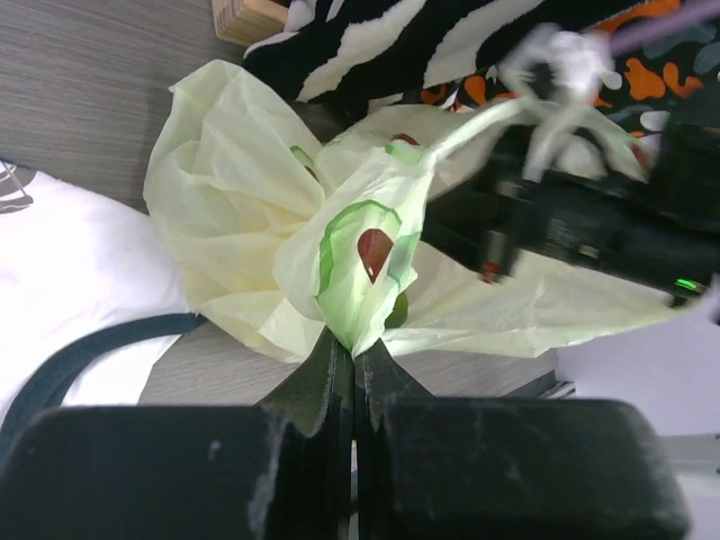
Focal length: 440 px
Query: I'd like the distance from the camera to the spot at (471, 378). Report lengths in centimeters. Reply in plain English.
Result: Somewhere near 64.0 cm.
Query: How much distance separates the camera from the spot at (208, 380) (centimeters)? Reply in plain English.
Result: About 36.6 cm.
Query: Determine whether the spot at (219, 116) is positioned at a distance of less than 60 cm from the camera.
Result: yes
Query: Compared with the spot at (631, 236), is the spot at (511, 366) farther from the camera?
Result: yes
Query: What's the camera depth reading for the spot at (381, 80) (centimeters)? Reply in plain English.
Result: About 35.7 cm from the camera.
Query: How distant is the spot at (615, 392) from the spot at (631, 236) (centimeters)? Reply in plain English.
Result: I get 71.8 cm.
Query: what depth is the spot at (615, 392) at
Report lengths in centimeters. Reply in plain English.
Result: Maybe 83.6 cm.
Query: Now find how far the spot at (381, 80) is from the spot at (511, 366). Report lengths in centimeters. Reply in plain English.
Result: I'd say 53.3 cm.
